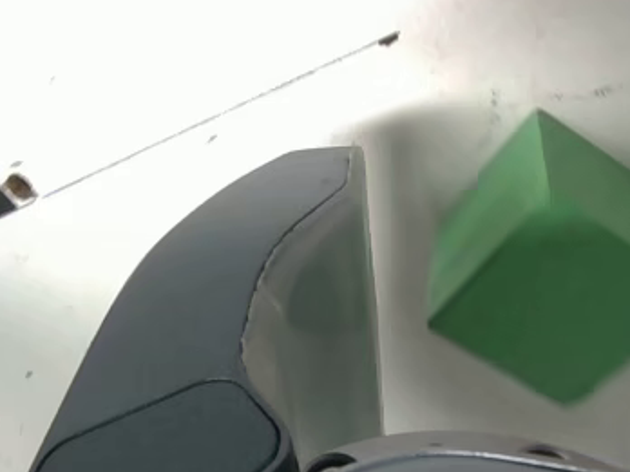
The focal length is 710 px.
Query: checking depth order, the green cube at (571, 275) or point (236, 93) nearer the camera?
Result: green cube at (571, 275)
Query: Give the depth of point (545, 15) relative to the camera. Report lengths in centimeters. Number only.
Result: 14.6
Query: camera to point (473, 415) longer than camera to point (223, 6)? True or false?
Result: true
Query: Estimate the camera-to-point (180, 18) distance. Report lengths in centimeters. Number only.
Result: 16.4
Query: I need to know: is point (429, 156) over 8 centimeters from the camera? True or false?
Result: true
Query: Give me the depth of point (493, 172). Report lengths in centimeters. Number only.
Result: 16.1
